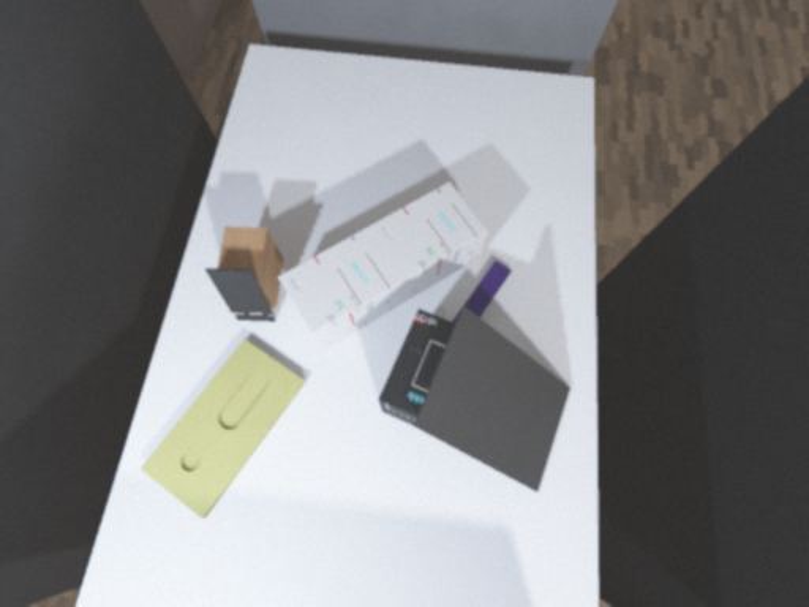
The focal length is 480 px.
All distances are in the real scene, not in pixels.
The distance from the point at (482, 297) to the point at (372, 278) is 15.5 centimeters.
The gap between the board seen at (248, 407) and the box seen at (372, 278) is 4.3 centimeters.
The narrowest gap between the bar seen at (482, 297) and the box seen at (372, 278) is 2.0 centimeters.
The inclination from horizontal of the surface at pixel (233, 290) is 79°.
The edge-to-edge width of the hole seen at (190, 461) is 2.3 centimeters.
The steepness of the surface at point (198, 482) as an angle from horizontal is 0°.
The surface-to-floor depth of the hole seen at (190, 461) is 0.5 centimeters.
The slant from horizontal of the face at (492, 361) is 39°.
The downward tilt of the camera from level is 70°.
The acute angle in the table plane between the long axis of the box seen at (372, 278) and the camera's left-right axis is 32°.
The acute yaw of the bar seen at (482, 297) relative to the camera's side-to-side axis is 55°.
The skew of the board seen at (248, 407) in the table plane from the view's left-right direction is 56°.
